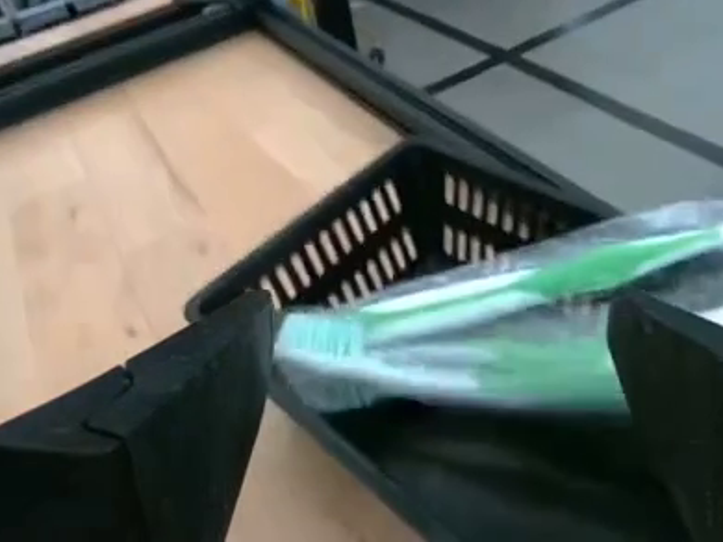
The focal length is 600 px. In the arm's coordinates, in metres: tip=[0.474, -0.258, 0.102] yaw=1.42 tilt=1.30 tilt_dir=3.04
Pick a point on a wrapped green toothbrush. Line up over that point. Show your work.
Wrapped green toothbrush: pixel (564, 292)
Where the gripper would land: below the picture
Offset right in the picture ≈ 0.033 m
Offset up in the picture ≈ 0.047 m
Picture right, in the arm's axes = (cos(yaw), sin(yaw)) = (cos(1.42), sin(1.42)) = (0.150, 0.989)
Picture up, in the arm's axes = (-sin(yaw), cos(yaw)) = (-0.989, 0.150)
Move = offset right × picture right + offset up × picture up = 0.033 × (0.150, 0.989) + 0.047 × (-0.989, 0.150) = (-0.042, 0.040) m
New position = tip + move = (0.474, -0.258) + (-0.042, 0.040) = (0.432, -0.218) m
Length of the move = √((-0.042)² + 0.040²) = 0.058 m
Already lined up (within 0.02 m)? 0.058 ≥ 0.02, so no
